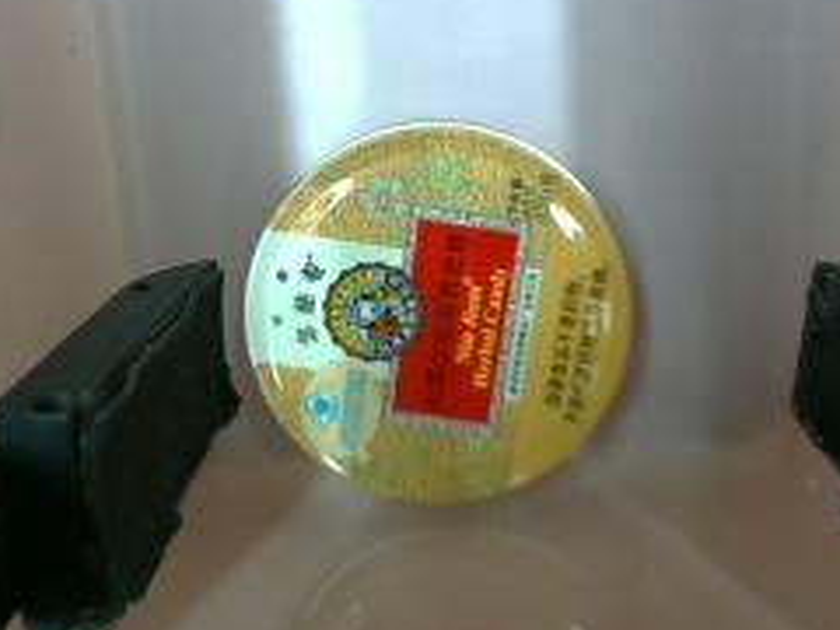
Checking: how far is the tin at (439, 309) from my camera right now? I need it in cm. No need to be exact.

13

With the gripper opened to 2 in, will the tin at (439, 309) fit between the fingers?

No.

